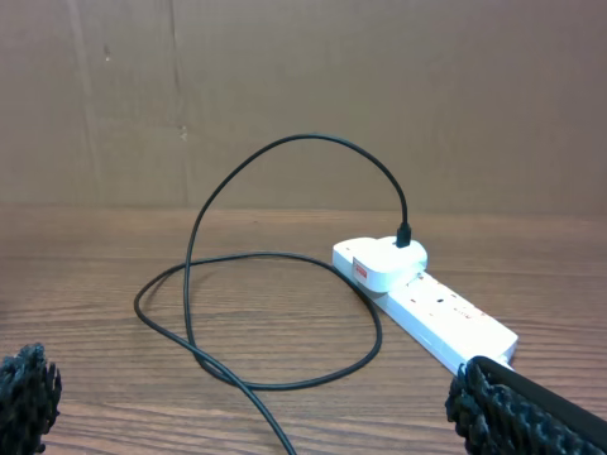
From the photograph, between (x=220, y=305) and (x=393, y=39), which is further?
(x=393, y=39)

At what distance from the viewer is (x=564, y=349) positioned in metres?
0.38

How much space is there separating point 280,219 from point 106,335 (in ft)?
0.99

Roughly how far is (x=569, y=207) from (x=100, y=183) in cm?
71.9

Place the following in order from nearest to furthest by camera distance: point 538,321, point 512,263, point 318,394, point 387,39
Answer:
1. point 318,394
2. point 538,321
3. point 512,263
4. point 387,39

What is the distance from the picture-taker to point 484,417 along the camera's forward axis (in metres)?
0.09

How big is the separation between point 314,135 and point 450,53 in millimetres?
205

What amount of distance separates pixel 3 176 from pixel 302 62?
0.51 m

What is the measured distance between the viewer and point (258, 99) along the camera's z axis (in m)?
0.57

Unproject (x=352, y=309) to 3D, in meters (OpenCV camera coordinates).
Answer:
(0.048, 0.082, 0.420)

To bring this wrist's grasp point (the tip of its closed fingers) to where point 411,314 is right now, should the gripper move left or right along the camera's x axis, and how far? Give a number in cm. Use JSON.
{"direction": "right", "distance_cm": 10.5}

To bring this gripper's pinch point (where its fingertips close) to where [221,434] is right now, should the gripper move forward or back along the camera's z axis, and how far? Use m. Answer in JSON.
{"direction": "forward", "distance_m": 0.190}

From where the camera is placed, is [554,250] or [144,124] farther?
[144,124]

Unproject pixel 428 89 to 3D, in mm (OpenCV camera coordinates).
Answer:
(167, -188, 572)

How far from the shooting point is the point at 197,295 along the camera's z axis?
0.43 m

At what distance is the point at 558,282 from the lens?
47.7 cm

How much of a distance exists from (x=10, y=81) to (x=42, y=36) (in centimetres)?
8.7

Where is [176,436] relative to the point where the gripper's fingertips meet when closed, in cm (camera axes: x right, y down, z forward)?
(-8.0, 11.2, 18.5)

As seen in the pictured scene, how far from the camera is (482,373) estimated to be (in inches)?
3.62

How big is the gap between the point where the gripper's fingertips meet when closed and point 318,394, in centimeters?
24.6

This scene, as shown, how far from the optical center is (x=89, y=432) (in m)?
0.28

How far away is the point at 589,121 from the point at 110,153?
68.5 centimetres

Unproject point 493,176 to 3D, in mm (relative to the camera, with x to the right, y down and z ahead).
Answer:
(275, -75, 624)

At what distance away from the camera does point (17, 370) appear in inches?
2.97

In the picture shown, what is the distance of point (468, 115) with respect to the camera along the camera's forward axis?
58.7 centimetres

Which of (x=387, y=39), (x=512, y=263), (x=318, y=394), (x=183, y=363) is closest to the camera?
(x=318, y=394)
